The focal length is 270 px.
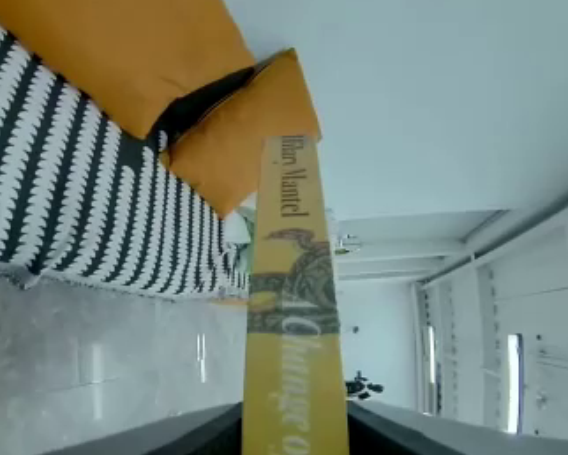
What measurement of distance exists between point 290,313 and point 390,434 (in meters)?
0.054

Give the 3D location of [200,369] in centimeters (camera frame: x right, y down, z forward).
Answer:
(-43.6, 71.1, 119.3)

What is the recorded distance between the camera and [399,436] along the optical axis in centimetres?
5.8

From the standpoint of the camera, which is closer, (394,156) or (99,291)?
(99,291)

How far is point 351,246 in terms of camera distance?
1990 millimetres

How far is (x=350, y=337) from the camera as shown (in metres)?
3.956

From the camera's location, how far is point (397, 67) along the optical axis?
0.716 m

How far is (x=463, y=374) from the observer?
8.844 feet

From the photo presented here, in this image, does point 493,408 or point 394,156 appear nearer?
point 394,156

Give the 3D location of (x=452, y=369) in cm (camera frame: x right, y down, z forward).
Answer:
(240.9, 194.2, 301.0)

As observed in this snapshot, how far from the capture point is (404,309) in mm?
3915

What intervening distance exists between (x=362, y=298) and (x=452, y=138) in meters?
3.533

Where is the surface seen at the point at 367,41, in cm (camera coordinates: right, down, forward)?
(21.8, -50.9, 64.5)

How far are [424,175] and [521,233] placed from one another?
142.0 cm

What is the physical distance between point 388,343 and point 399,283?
39.39 inches

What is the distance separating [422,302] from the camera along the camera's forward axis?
12.589 feet

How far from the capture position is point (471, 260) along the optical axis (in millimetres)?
2550

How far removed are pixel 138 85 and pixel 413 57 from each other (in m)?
0.709

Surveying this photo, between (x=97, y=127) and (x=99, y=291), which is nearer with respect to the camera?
(x=97, y=127)

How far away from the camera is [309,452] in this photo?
0.066 m

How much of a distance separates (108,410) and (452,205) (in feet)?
6.675

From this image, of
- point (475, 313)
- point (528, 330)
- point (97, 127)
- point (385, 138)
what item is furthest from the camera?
point (475, 313)

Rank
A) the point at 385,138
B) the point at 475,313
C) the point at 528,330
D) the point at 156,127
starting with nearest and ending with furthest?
the point at 156,127
the point at 385,138
the point at 528,330
the point at 475,313
